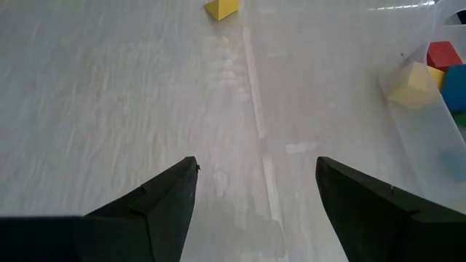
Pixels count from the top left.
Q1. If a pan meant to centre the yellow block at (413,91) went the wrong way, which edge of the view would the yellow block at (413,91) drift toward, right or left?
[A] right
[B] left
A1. A

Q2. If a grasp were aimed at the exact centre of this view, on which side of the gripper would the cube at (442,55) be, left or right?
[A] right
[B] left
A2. A

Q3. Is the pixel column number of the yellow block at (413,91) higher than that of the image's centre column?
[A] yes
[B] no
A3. A

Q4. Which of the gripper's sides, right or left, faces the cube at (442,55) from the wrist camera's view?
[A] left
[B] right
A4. B

